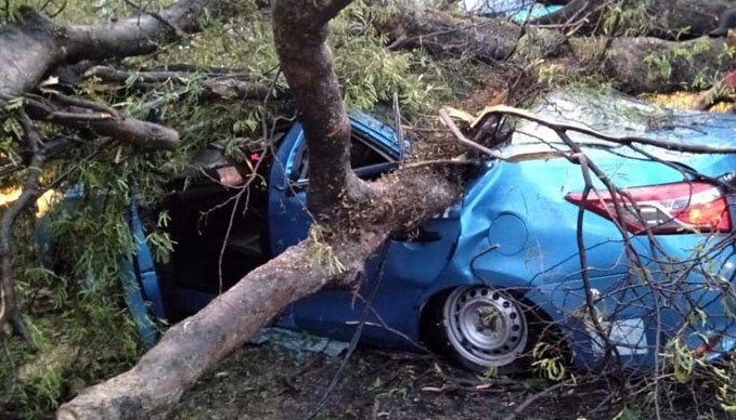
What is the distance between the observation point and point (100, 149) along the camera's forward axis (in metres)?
3.71

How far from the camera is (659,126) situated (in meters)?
4.05

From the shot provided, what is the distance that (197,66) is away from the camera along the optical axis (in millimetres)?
4110

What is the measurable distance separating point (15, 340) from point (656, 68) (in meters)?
3.88

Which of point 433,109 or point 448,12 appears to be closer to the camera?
point 433,109

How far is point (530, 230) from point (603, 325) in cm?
53

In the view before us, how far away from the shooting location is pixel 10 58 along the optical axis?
3.28 meters

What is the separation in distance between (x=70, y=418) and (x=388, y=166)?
2.11 metres

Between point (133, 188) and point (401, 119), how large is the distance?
129 cm

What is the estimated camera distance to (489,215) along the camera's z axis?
150 inches

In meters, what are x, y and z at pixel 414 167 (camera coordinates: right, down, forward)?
(0.21, -0.20, 4.00)

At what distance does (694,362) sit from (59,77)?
2728 mm

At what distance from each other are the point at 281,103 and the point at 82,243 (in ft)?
3.68

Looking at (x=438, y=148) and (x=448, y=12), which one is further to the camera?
(x=448, y=12)

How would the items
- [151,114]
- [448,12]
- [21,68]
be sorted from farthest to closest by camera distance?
[448,12] > [151,114] > [21,68]

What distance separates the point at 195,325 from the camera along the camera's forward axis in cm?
291

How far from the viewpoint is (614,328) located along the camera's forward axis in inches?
138

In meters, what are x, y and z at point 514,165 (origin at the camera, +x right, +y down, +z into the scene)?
(0.64, -0.20, 3.82)

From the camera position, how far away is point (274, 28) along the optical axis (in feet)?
9.43

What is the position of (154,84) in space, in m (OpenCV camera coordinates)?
(-0.96, -0.56, 3.92)

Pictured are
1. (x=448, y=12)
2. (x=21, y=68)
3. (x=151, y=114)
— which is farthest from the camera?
(x=448, y=12)

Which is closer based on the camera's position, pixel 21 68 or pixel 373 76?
pixel 21 68

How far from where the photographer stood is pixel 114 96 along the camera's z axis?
3.89 m
